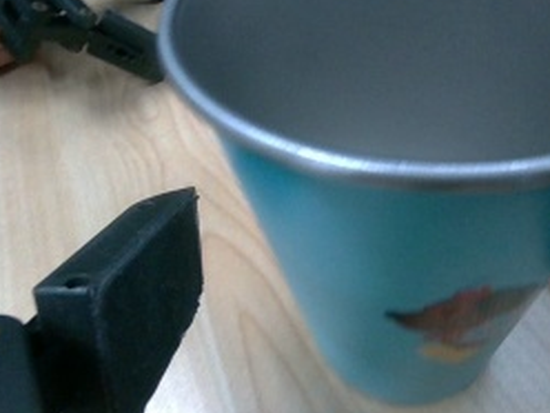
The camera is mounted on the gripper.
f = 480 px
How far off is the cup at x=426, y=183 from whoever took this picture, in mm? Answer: 46 mm
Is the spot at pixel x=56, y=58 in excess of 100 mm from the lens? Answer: Yes
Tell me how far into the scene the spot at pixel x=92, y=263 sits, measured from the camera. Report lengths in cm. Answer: 7.1 cm
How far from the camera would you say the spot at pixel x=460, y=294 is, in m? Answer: 0.075 m
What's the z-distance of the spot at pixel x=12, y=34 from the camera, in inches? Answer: 8.6 in
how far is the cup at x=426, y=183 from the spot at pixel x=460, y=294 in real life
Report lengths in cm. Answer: 3.7 cm
